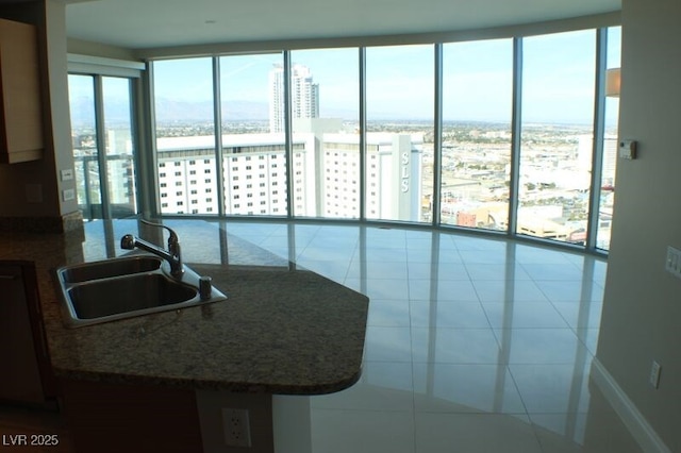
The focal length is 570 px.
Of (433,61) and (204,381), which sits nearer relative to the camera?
(204,381)

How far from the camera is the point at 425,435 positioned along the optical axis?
111 inches

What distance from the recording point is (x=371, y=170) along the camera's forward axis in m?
8.38

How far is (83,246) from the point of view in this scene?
124 inches

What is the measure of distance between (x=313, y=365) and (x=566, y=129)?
5.92 meters

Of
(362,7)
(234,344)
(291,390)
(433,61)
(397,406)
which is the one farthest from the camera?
(433,61)

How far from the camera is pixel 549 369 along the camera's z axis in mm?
3555

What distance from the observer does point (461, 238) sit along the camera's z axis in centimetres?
741

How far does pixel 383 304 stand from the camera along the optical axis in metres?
4.81

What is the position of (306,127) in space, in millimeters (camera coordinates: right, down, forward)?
(-503, -1493, 8508)

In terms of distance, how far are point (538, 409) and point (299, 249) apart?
13.6 feet

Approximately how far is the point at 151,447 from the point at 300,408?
0.49 metres

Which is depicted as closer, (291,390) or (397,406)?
(291,390)

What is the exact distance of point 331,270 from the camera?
5855 mm

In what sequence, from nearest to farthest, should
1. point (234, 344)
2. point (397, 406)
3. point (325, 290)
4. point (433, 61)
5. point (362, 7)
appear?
1. point (234, 344)
2. point (325, 290)
3. point (397, 406)
4. point (362, 7)
5. point (433, 61)

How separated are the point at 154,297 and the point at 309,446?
0.96 meters

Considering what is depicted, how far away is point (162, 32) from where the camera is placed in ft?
23.1

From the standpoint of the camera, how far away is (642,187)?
288cm

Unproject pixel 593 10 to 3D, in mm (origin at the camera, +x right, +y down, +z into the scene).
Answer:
(2569, -2201, 5762)

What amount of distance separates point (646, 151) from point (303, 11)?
3982 mm

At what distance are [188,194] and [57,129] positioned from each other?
5.61 m

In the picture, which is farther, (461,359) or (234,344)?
(461,359)

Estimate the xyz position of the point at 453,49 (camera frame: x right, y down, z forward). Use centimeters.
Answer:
(149, -233, 745)
